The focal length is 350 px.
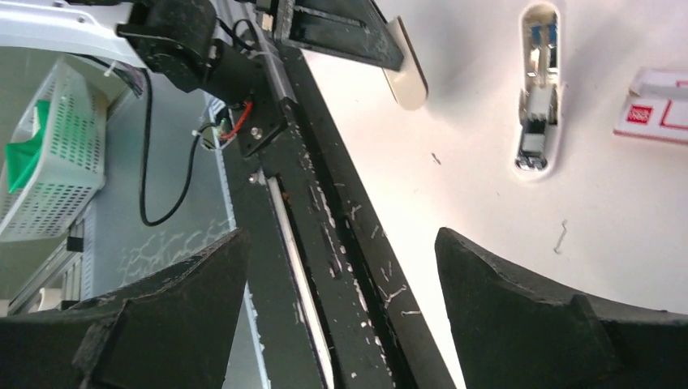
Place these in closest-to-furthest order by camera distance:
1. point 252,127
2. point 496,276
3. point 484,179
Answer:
point 496,276
point 484,179
point 252,127

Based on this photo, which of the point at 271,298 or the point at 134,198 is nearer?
the point at 271,298

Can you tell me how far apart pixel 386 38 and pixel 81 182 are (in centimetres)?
63.7

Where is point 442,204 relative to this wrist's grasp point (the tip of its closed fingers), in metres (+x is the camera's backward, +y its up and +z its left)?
(-0.118, 0.010, -0.075)

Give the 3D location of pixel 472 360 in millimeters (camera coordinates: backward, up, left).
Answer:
(-106, -51, -39)

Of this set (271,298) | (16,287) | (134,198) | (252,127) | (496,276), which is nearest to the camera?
(496,276)

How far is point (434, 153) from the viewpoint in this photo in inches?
11.15

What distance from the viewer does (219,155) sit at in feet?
1.487

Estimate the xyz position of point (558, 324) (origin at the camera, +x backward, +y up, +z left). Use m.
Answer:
(-0.064, -0.024, -0.039)

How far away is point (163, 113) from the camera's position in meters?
0.585

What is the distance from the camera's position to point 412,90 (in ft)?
0.834

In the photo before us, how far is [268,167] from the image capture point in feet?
1.289

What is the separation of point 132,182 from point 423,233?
0.525 metres

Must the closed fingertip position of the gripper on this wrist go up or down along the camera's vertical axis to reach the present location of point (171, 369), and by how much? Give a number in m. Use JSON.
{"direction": "down", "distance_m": 0.024}

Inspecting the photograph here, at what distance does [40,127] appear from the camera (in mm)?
683

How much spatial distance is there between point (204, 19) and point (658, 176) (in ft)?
1.282

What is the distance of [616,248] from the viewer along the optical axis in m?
0.200

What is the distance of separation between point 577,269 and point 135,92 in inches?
30.01

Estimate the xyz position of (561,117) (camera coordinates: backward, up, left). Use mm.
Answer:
(-226, 50, -140)

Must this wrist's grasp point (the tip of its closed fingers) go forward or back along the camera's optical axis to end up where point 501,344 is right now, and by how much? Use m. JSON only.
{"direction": "back", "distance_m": 0.062}

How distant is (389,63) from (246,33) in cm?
33.2

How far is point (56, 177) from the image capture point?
580 millimetres

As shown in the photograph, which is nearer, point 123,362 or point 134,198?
point 123,362

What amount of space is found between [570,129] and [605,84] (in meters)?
0.035

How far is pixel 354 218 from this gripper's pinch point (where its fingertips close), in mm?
181

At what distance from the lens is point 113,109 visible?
2.413ft

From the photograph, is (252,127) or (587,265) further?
(252,127)
